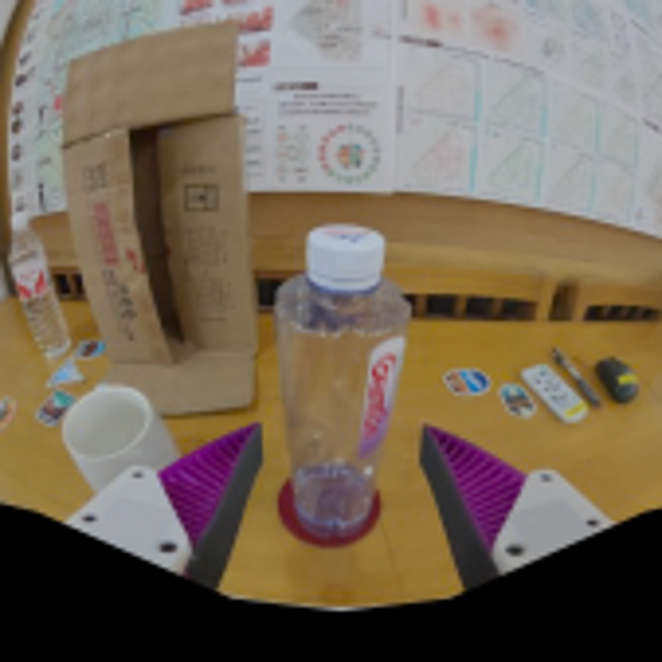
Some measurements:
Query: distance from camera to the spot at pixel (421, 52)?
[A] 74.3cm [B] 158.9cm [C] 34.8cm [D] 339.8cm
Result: [C]
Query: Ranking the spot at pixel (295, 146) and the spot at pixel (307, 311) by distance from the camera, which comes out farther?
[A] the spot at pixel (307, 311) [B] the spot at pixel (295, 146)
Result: [B]
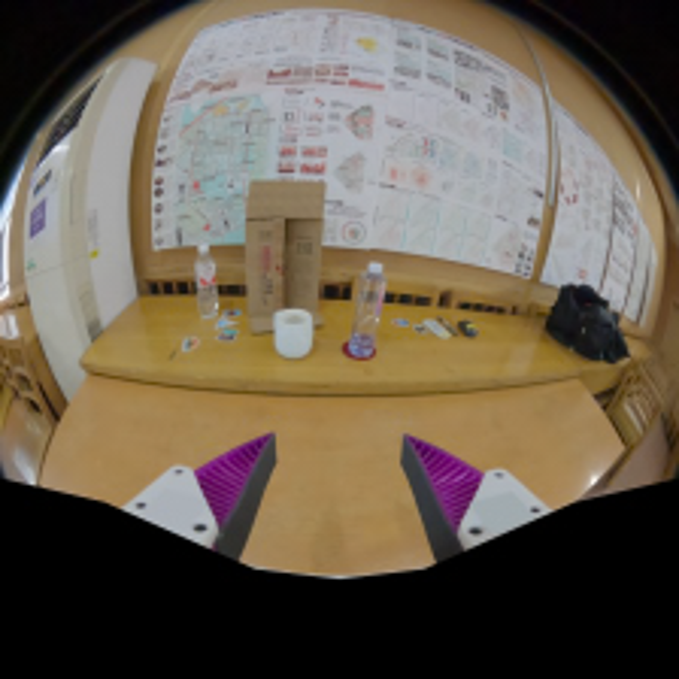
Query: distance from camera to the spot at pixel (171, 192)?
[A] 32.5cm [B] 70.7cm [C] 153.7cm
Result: [B]
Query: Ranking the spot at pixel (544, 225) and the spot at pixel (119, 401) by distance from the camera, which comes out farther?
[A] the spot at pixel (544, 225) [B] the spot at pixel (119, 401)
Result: [A]
